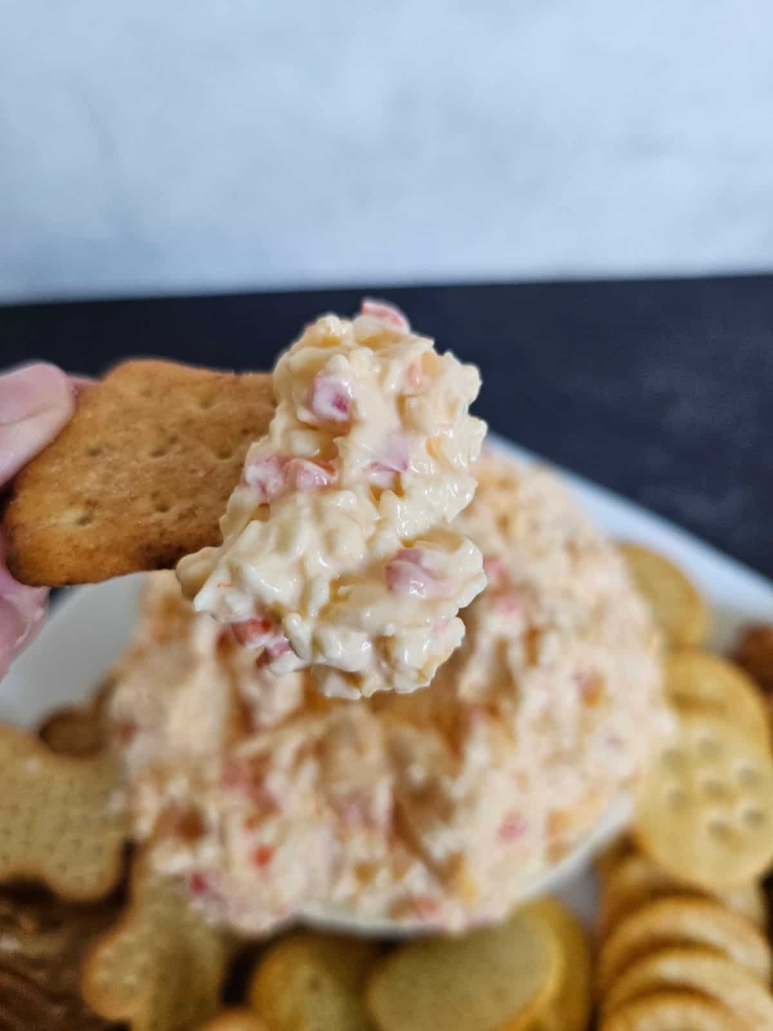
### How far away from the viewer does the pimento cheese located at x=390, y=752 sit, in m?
The camera is 0.308 m from the pimento cheese located at x=390, y=752.

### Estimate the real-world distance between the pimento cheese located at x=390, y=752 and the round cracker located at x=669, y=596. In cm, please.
approx 10.3 cm

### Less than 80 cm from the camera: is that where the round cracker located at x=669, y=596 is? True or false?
true

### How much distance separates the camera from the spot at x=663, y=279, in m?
Maybe 0.472 m.

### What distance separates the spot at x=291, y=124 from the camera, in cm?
Roughly 40.0 cm from the viewpoint.

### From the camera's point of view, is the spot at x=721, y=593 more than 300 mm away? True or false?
true

